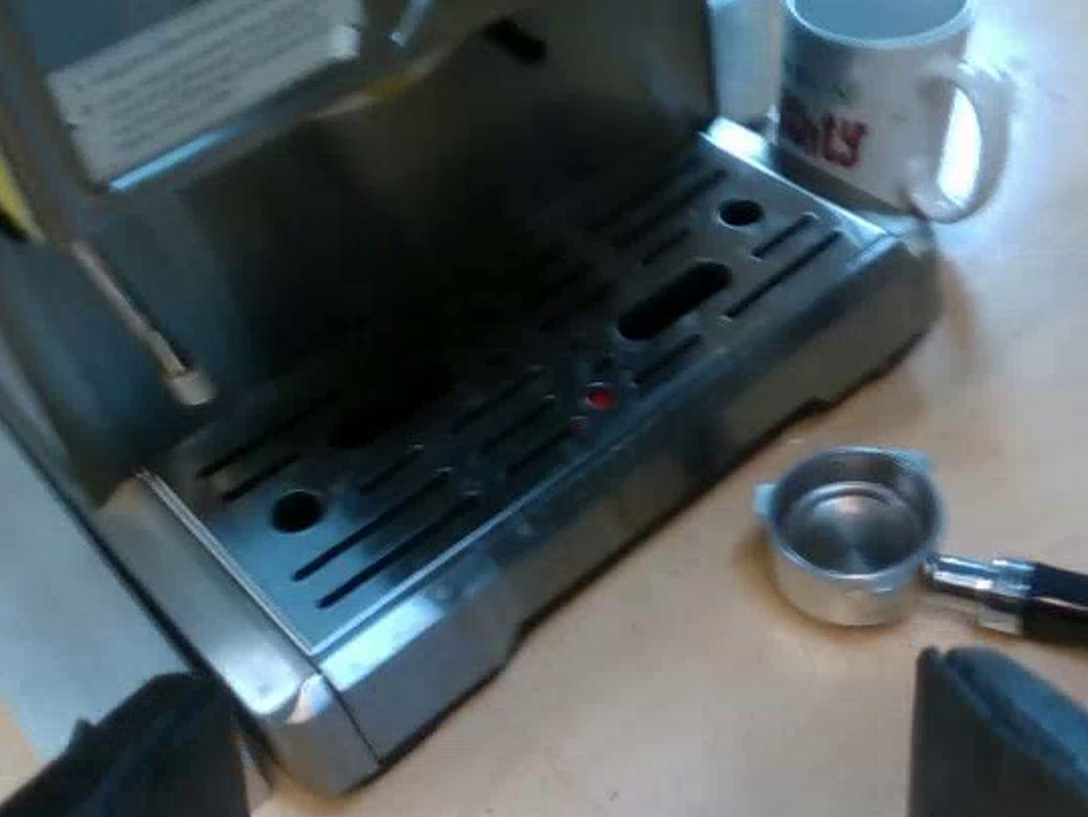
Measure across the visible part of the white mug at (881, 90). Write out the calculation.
Real size ≈ 9.9 cm
Edge pixels: (782, 85), (1014, 98)
Size in pixels = √((1014 - 782)² + (98 - 85)²) = 232 px
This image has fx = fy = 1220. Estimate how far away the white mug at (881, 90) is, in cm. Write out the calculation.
Distance = focal length · real size / size in pixels = 1220 · 9.9 / 232 = 52.1 cm
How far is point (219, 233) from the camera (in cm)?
41.5
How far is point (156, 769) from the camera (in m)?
0.098
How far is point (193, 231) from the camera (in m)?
0.408
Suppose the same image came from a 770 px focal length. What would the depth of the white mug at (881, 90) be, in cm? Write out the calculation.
Distance = focal length · real size / size in pixels = 770 · 9.9 / 232 = 32.9 cm
